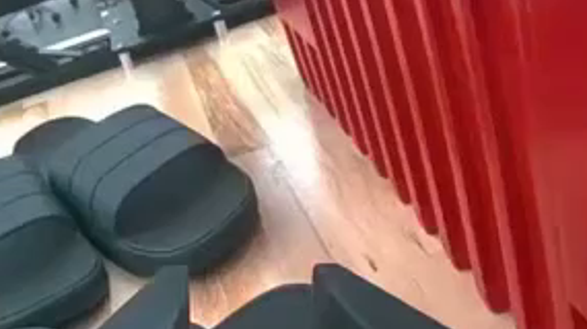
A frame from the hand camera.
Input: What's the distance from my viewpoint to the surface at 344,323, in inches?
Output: 3.5
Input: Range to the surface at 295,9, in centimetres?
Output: 45.5
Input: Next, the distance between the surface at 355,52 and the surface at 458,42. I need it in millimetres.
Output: 132
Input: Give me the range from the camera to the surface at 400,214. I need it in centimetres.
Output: 38.0
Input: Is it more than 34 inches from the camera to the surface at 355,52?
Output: no
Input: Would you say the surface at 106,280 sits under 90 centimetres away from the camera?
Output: yes
